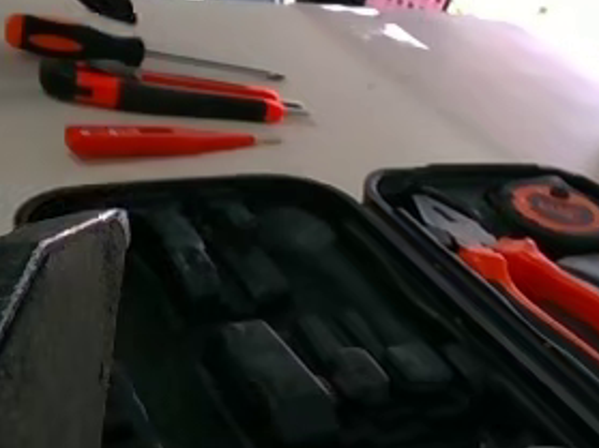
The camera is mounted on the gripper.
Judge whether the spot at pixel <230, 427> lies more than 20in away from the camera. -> no
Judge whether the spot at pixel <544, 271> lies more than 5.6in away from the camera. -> yes
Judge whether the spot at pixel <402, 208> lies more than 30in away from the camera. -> no
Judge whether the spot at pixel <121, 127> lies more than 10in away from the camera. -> yes
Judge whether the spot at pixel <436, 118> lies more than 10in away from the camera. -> yes
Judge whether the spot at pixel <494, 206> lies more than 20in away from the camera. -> no
